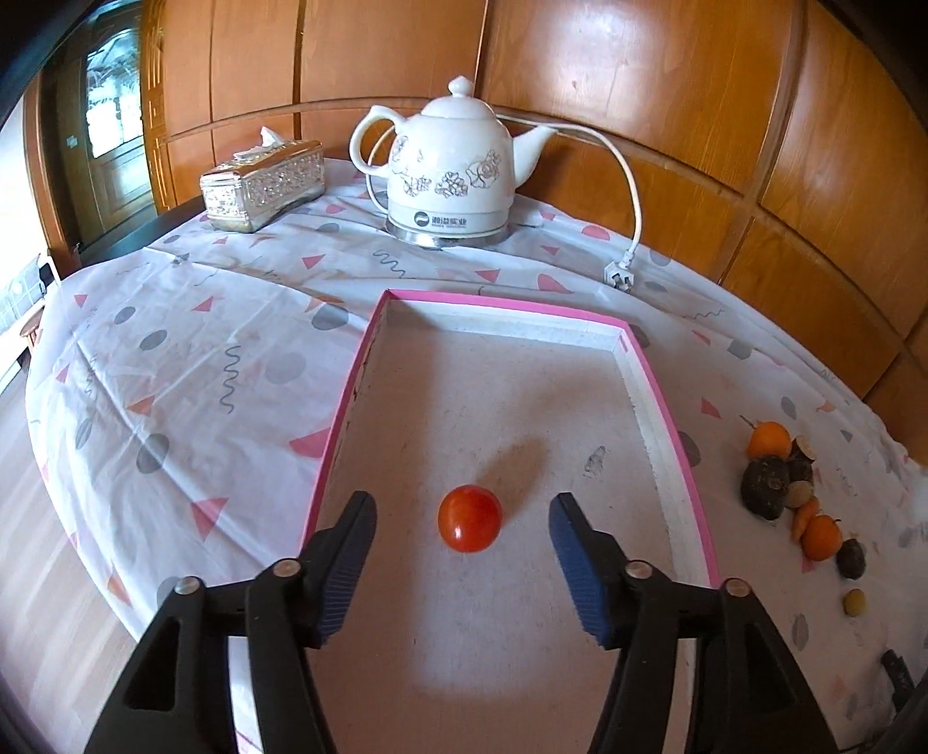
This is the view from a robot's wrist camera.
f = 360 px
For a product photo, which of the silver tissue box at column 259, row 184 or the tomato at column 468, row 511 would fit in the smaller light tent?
The tomato
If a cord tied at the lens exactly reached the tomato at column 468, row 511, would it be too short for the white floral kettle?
Yes
